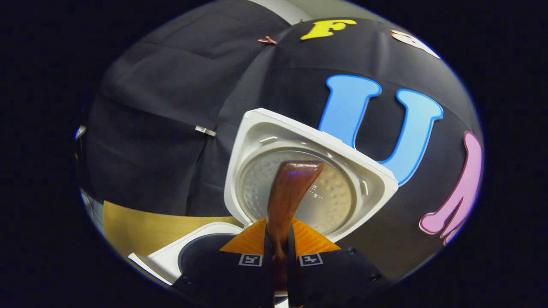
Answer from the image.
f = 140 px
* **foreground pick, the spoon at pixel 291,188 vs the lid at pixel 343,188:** spoon
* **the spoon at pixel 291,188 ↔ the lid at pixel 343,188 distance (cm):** 8.9
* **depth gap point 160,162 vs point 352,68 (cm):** 36.0
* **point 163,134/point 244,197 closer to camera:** point 244,197
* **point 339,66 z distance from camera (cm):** 27.2
